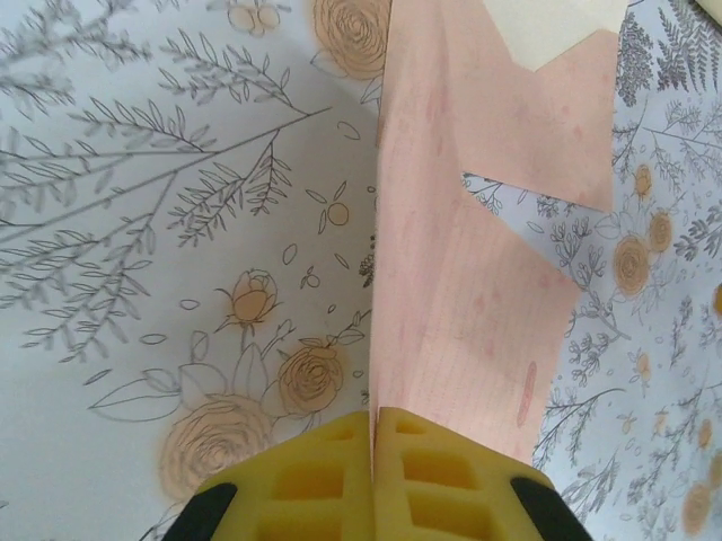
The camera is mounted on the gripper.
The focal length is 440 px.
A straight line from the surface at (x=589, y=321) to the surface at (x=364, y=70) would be 18.9 cm long.
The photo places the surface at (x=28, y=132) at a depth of 12.6 cm.
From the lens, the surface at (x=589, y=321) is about 25.6 cm away.
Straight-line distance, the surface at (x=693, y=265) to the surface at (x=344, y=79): 29.3 cm.
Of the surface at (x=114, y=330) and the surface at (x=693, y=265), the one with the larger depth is the surface at (x=693, y=265).
